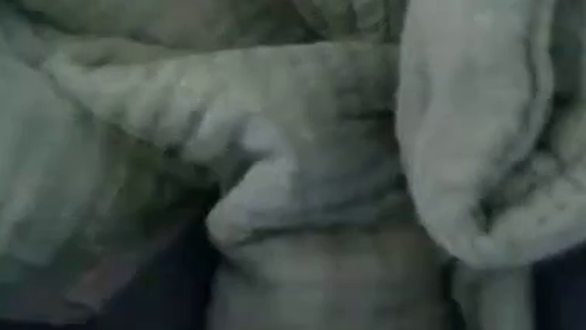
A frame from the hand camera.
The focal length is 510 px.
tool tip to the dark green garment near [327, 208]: 27 mm
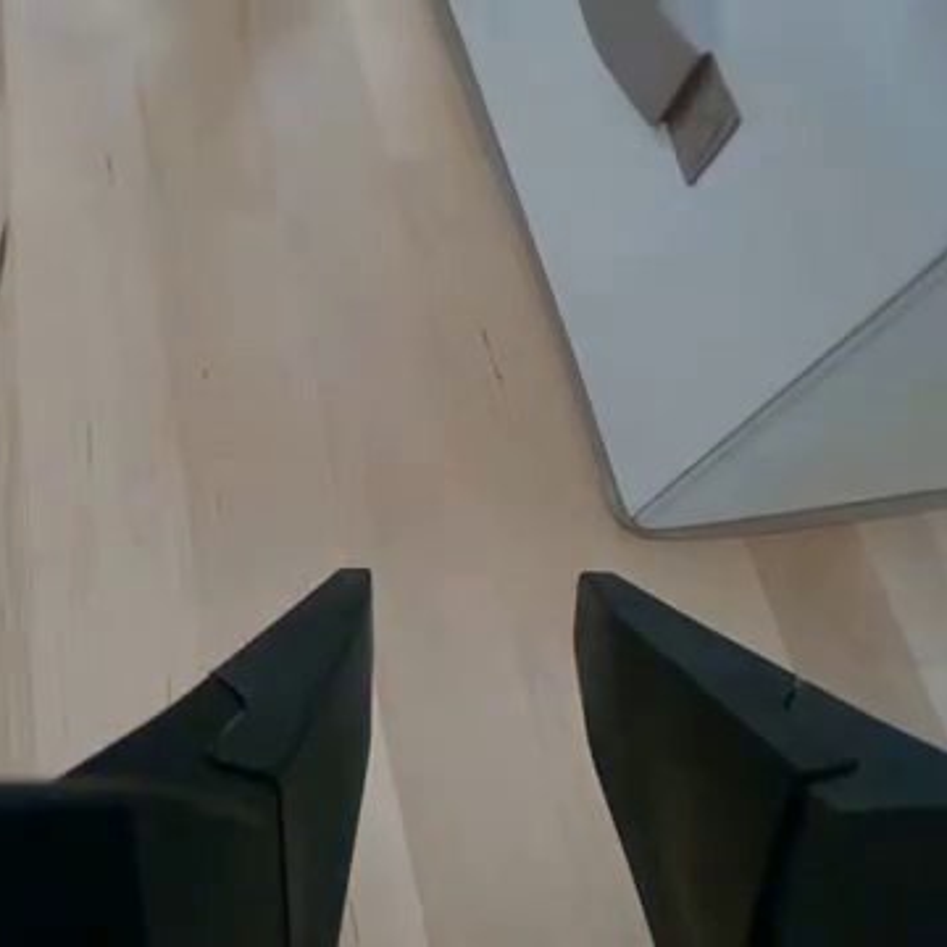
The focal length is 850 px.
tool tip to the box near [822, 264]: 132 mm
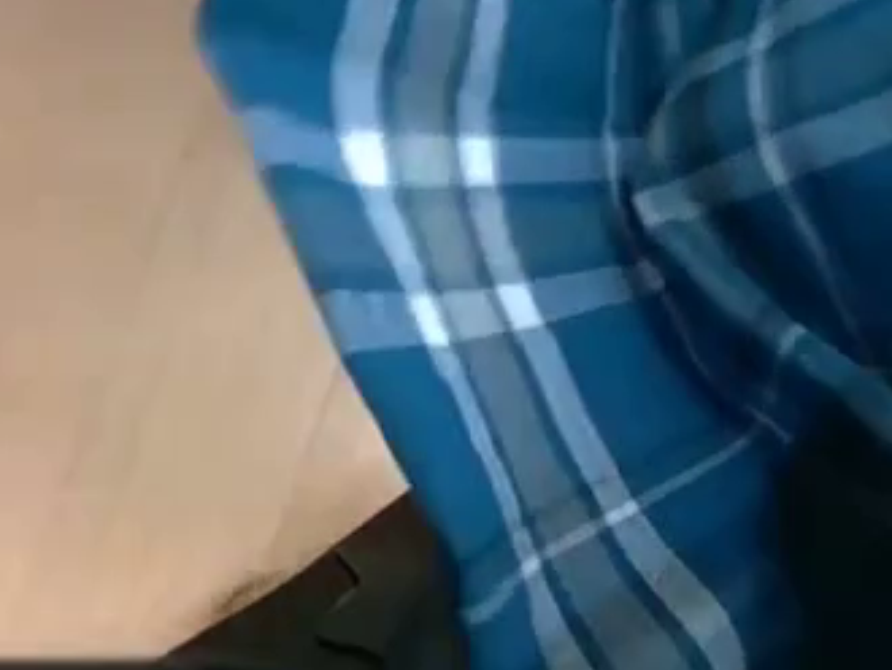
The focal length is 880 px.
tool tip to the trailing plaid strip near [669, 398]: 15 mm
